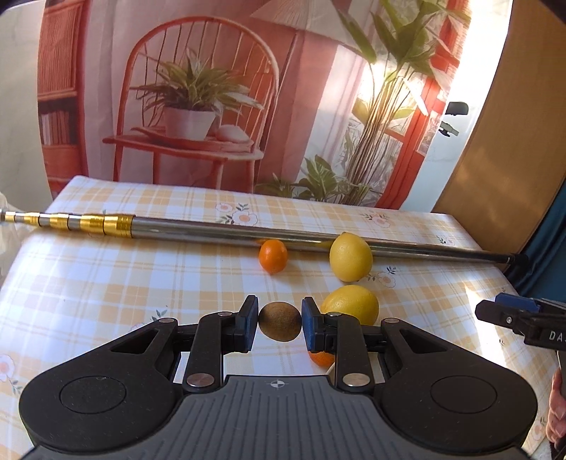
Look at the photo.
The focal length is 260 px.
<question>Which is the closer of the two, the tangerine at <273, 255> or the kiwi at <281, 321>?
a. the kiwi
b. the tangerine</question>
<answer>a</answer>
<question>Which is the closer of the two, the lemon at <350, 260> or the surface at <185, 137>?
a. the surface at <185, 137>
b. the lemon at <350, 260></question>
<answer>b</answer>
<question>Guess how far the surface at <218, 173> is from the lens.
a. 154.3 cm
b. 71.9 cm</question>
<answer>b</answer>
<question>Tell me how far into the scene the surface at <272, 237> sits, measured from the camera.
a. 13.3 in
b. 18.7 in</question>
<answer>a</answer>
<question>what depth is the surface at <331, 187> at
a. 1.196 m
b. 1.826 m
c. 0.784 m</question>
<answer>c</answer>
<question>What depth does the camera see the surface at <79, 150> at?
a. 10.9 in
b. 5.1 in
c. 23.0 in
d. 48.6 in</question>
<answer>c</answer>
